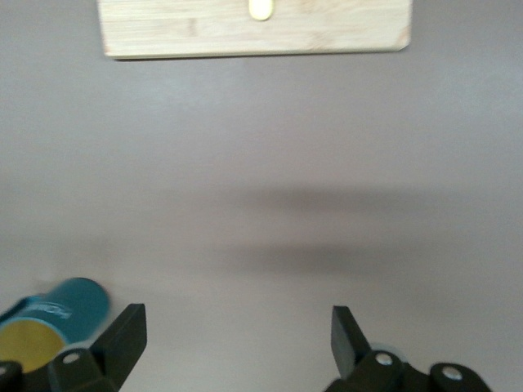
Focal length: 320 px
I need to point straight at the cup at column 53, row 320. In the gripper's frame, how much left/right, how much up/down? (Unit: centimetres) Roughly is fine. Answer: left 21 centimetres / down 9 centimetres
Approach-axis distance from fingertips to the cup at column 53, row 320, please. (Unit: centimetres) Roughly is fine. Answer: 16 centimetres
